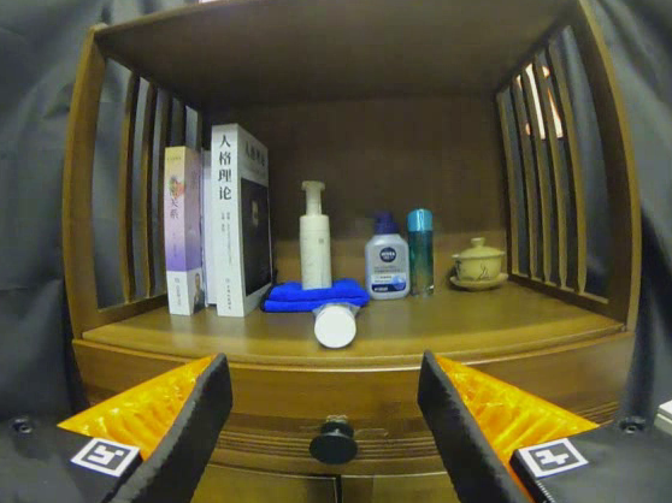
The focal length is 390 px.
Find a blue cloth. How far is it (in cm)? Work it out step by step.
Location: (316, 295)
Edge pixels: (263, 299), (369, 292)
Apparent size = √((369 - 263)² + (299 - 292)²) = 106 px
Real size ≈ 13.4 cm
Depth = focal length · real size / apparent size = 390 · 13.4 / 106 = 49.3 cm
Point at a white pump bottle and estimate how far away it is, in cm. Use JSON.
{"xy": [316, 236], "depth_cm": 54.6}
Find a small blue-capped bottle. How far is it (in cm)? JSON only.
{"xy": [385, 259], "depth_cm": 53.0}
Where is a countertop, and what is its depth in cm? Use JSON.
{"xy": [495, 329], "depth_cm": 34.9}
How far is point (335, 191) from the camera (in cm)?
65.6
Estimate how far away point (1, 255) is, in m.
0.638
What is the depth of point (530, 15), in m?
0.367
